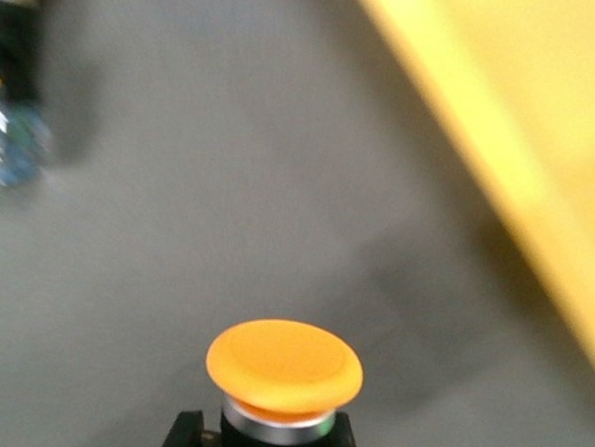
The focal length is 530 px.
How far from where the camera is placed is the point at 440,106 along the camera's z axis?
178 millimetres

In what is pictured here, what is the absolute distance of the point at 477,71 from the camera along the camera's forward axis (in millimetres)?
196

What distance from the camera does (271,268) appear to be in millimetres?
214

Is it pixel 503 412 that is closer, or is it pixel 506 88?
pixel 506 88

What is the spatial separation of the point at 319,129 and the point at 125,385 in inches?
5.33

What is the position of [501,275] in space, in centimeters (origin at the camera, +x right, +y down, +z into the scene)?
(8.5, 2.2, 22.0)

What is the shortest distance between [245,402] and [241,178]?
108 millimetres

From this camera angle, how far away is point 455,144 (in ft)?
0.68

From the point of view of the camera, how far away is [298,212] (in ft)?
0.69

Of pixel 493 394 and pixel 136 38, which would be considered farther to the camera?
pixel 493 394

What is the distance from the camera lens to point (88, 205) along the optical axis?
0.673ft

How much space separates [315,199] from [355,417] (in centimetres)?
10.1

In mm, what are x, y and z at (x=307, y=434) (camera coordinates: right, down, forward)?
(2, 48, 117)

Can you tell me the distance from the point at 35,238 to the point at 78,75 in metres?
0.07

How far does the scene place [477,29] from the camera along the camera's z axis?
19.6 centimetres

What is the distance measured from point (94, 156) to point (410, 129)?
0.399 ft

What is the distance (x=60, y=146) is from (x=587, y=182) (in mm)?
205

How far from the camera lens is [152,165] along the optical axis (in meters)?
0.20

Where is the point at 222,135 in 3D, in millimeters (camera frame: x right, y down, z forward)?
(-29, -33, 202)

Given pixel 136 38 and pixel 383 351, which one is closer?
pixel 136 38

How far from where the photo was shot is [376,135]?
0.672 ft
